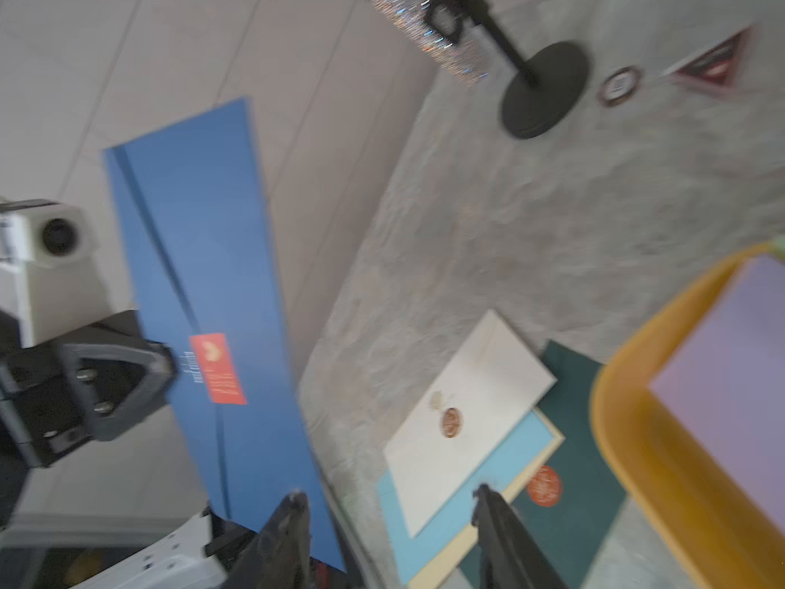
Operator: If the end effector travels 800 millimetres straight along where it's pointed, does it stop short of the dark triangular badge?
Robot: no
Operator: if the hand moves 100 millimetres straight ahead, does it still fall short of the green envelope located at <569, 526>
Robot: yes
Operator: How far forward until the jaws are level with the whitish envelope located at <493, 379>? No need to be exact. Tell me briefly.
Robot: Estimated 262 millimetres.
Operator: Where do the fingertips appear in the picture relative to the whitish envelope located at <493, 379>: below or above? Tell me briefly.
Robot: In the picture, the fingertips are below the whitish envelope located at <493, 379>.
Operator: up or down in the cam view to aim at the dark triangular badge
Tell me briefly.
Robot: In the picture, up.
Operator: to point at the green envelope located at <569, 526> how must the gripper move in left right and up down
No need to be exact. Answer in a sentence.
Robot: I'd say 144 millimetres right and 207 millimetres down.
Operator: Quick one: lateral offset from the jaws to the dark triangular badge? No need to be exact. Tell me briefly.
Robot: Roughly 280 millimetres right.
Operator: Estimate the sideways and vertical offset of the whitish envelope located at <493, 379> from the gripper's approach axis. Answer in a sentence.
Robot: Move the gripper 109 millimetres right and 173 millimetres down.
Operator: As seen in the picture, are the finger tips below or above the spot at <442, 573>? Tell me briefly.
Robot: The finger tips appear above the spot at <442, 573> in the picture.
